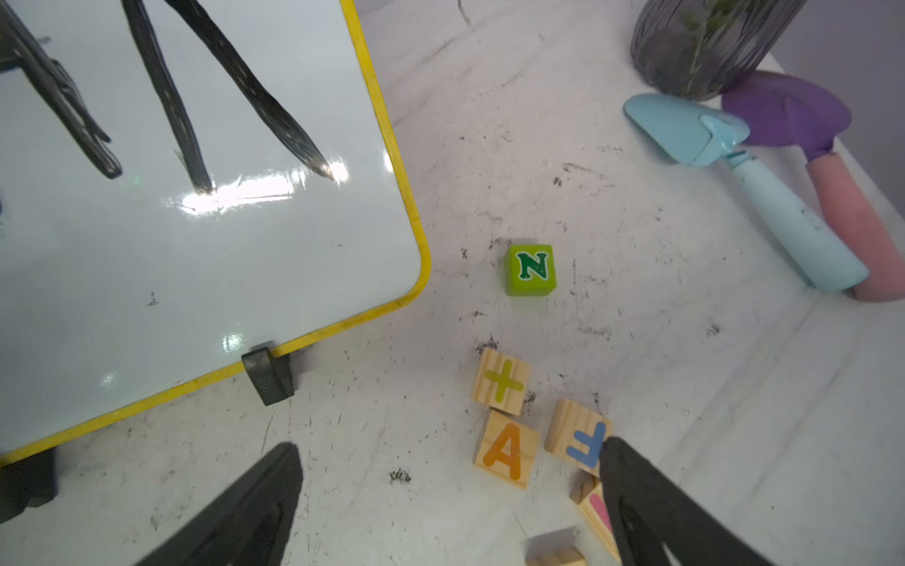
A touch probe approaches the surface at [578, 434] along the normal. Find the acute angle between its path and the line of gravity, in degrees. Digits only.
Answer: 1
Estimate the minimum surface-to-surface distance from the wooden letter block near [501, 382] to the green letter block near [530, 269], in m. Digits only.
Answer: 0.038
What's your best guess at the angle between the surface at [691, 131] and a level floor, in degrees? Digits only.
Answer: 28
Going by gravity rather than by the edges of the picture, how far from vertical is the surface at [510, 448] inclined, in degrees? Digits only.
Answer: 89
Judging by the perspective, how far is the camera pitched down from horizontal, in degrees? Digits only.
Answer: 71
